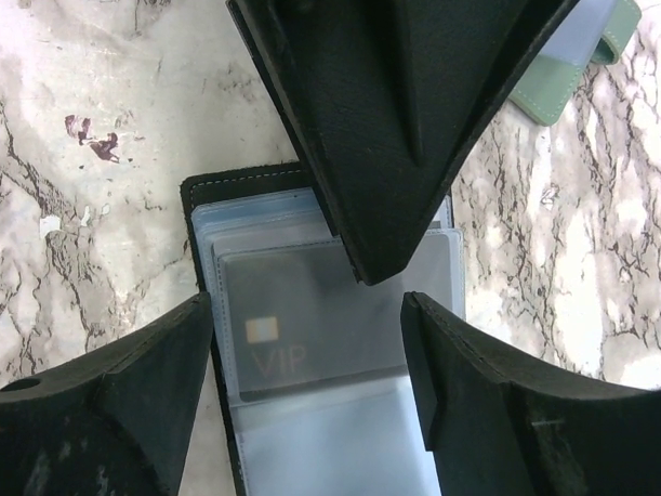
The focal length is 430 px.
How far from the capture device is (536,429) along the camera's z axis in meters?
0.06

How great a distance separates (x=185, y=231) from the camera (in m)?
0.16

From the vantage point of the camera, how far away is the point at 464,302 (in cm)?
18.1

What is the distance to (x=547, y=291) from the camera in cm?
19.1

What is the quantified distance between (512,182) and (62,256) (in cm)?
18.2

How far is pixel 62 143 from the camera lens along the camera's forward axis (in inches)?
5.85

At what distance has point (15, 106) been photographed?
0.14 metres

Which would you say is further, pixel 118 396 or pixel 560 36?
pixel 560 36

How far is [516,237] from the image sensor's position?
18.6cm

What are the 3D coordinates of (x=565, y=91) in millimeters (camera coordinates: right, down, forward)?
(101, -67, 180)

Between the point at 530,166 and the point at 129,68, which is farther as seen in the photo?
the point at 530,166

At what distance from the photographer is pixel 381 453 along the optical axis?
16.1cm

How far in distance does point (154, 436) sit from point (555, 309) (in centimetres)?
17.2

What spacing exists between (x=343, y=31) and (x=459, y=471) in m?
0.10

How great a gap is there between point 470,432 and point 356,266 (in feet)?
0.16

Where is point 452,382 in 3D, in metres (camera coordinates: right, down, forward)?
(0.030, 0.033, 0.105)

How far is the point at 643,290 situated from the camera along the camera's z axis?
0.661 feet

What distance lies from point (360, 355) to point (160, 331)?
0.253 feet

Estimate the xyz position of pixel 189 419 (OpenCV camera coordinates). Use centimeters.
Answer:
(-4.1, 5.0, 12.4)

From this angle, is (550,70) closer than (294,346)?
No

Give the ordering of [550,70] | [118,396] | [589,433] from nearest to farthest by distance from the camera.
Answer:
1. [589,433]
2. [118,396]
3. [550,70]

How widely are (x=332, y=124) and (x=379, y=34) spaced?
0.02 m

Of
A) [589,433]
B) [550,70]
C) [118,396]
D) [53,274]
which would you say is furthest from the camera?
[550,70]
